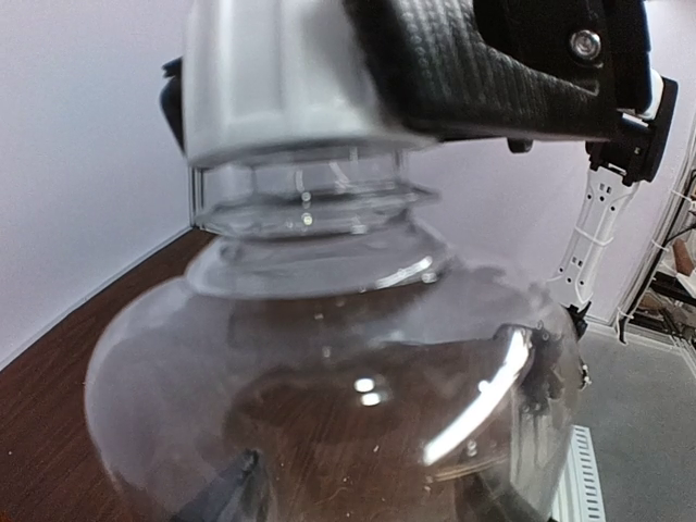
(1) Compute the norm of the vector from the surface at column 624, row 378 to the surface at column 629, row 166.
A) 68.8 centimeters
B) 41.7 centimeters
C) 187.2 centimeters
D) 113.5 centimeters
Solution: B
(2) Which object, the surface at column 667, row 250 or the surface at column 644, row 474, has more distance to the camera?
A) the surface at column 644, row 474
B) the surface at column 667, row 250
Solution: B
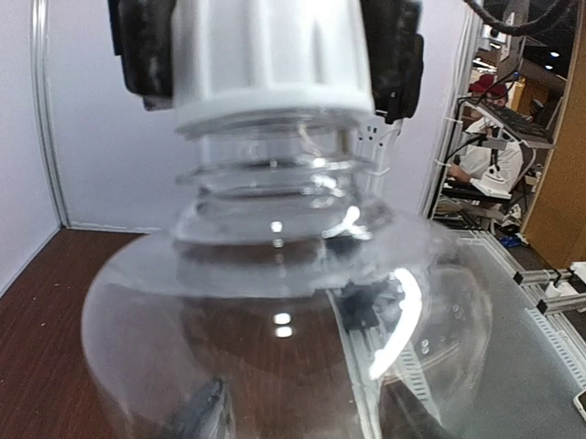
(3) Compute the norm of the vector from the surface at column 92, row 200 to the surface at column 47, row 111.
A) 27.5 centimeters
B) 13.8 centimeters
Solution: A
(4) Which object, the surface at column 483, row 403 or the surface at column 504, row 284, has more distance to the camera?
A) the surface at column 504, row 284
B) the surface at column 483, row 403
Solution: A
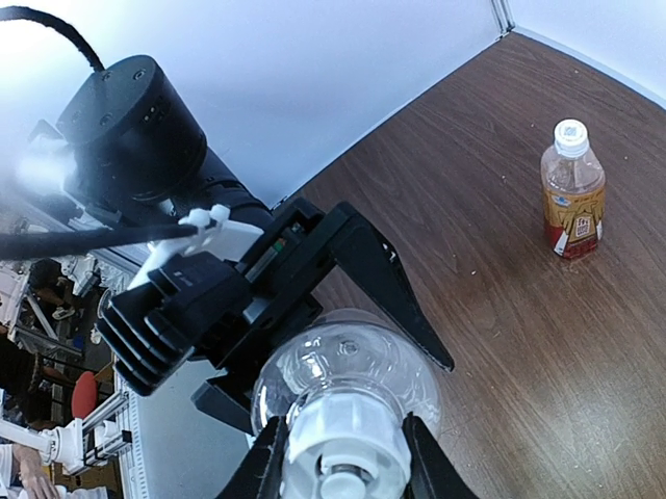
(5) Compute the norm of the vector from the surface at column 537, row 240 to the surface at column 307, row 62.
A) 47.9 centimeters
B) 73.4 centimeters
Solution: A
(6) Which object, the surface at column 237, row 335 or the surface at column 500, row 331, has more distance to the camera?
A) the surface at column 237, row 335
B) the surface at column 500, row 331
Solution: B
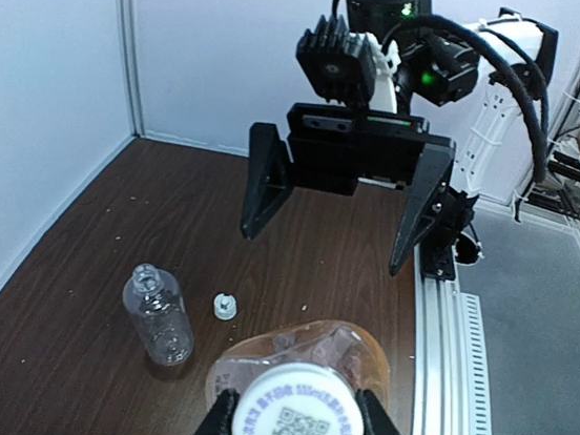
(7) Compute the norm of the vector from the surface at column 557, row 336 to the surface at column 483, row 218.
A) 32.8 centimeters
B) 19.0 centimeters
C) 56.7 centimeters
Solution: A
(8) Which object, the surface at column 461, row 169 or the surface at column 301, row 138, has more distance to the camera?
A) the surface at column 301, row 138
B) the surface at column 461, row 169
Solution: B
